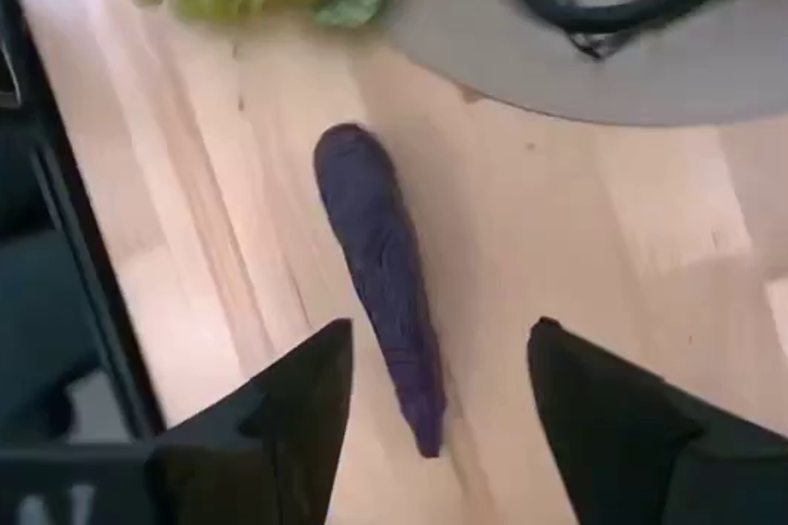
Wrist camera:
Operator: Distance between end-effector fingertips and the purple eggplant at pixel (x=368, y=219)? A rough figure will do. Say it as you would aloud.
Robot: eleven centimetres
